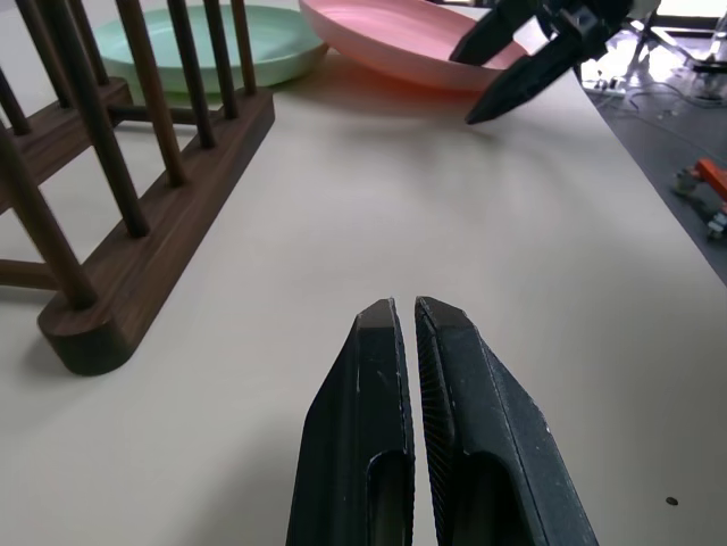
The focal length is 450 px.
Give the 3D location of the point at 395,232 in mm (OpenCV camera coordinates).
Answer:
(16, -20, 207)

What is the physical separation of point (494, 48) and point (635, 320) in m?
0.23

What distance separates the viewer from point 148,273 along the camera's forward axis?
0.512 ft

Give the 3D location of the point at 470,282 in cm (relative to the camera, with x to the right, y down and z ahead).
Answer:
(4.4, 0.3, 18.2)

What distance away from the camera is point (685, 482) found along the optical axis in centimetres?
12.3

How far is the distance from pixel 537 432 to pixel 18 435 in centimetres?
14.0

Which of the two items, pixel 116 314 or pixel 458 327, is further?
pixel 116 314

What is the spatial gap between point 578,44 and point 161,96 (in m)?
0.23

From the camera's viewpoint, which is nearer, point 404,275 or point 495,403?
point 495,403

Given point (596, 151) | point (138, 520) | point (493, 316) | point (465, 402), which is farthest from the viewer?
point (596, 151)

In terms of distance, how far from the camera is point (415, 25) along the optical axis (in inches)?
16.48

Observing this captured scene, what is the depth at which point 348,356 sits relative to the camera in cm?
7.6

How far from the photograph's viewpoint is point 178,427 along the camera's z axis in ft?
0.43

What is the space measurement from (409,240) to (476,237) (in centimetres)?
3.2

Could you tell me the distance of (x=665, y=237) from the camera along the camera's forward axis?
215mm

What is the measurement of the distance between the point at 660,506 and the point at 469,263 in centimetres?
10.5

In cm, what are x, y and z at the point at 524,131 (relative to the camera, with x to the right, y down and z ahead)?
(10.9, -9.7, 30.0)

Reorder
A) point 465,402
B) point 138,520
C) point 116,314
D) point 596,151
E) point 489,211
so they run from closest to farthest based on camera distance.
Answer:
1. point 465,402
2. point 138,520
3. point 116,314
4. point 489,211
5. point 596,151

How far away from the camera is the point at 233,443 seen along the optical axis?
127 mm

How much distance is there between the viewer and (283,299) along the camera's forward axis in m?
0.17

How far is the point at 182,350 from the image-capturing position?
15.2cm

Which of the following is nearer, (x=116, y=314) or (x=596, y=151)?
(x=116, y=314)

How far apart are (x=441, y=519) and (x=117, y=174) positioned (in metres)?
0.15
